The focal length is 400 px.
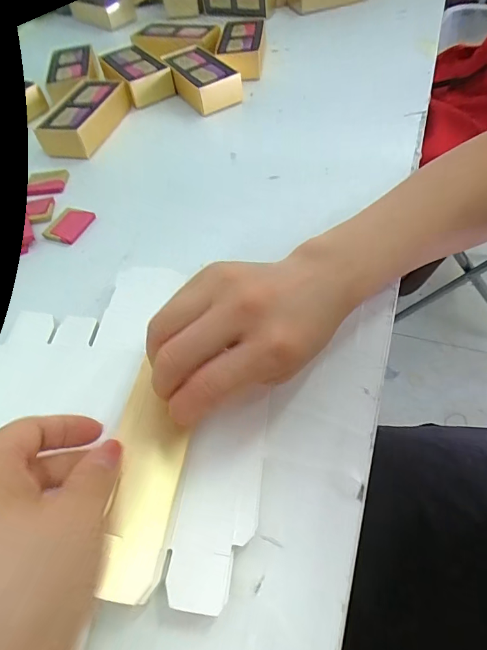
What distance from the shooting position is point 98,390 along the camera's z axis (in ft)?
0.837

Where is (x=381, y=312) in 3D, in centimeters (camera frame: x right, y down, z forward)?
(9.6, -0.9, 28.1)

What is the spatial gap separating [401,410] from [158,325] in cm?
90.3

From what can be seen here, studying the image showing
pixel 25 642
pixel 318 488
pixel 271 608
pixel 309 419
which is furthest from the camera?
pixel 309 419

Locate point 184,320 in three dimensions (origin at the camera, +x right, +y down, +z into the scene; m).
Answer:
(-0.029, -0.002, 0.197)

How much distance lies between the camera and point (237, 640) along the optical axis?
18.0 cm

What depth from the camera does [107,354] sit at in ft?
0.882

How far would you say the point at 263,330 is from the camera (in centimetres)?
18.7

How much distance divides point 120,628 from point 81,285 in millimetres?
239

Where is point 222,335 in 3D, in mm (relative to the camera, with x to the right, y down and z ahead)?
(-10, 5, 190)

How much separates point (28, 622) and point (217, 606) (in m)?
0.078

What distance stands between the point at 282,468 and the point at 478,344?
1.032 m

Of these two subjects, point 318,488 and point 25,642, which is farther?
point 318,488

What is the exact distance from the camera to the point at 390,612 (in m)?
0.309

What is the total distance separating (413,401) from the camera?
98.1cm

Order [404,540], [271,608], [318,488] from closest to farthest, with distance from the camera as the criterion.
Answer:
[271,608], [318,488], [404,540]

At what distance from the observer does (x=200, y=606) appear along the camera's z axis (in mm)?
179

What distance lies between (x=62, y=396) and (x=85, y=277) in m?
0.119

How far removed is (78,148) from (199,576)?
1.356 ft

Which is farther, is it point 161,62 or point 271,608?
point 161,62

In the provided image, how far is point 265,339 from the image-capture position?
0.187 metres

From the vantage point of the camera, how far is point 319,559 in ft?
0.650

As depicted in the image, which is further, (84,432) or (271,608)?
(84,432)
